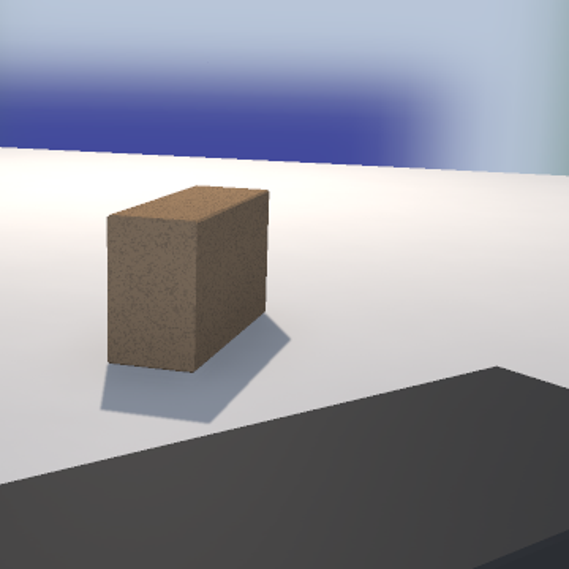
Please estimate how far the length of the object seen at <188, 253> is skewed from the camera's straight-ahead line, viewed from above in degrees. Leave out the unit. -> 14
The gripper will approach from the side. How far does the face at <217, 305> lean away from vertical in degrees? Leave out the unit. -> 0
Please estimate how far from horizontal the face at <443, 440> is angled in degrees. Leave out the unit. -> 0
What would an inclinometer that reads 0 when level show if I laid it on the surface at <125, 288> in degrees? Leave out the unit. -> 90
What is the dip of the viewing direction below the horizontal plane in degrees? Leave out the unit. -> 12
